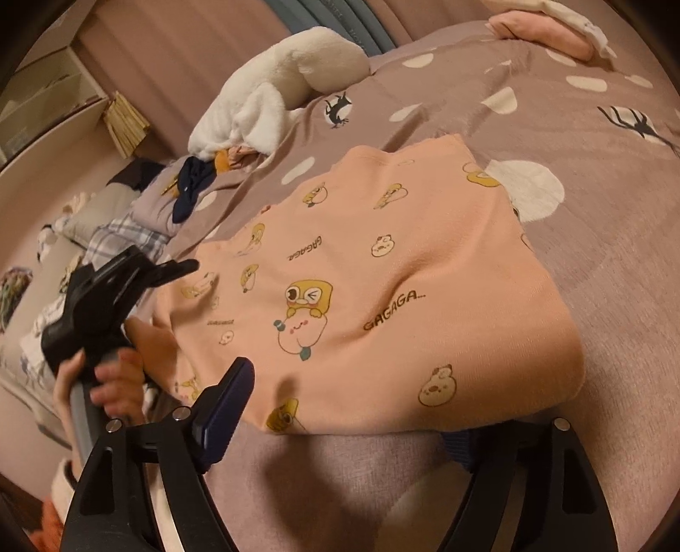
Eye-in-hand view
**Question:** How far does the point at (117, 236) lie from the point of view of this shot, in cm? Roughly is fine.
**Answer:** 68 cm

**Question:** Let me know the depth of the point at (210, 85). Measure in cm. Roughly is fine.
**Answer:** 93 cm

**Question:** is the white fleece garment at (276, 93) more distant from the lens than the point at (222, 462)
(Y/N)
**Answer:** Y

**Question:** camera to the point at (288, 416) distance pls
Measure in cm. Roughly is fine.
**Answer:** 11 cm

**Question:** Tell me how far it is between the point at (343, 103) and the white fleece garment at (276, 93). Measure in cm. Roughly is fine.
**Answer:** 14 cm

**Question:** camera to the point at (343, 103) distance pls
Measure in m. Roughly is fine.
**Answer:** 0.41 m

